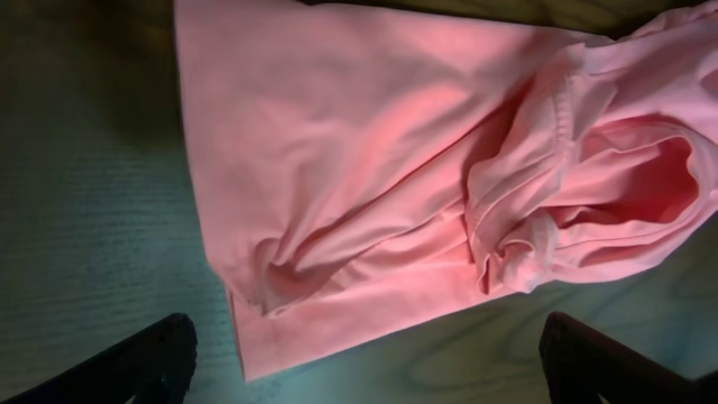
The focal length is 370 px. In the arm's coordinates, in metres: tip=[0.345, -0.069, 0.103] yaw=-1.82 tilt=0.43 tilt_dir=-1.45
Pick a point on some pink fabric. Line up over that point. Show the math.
Pink fabric: at (447, 161)
Going straight down, the gripper lands at: (284, 217)
Error right in the image ≈ 0.091 m
Error up in the image ≈ 0.022 m
Image right, in the arm's axes = (cos(yaw), sin(yaw)) = (cos(-1.82), sin(-1.82)) = (-0.247, -0.969)
Image up, in the arm's axes = (-sin(yaw), cos(yaw)) = (0.969, -0.247)
Move = error right · image right + error up · image up = 0.091 · (-0.247, -0.969) + 0.022 · (0.969, -0.247) = (-0.001, -0.094) m
Goal = tip + move = (0.345, -0.069) + (-0.001, -0.094) = (0.344, -0.163) m
Distance to move = √((-0.001)² + (-0.094)²) = 0.094 m
Lined up to begin with (within 0.02 m)? 0.094 ≥ 0.02, so no
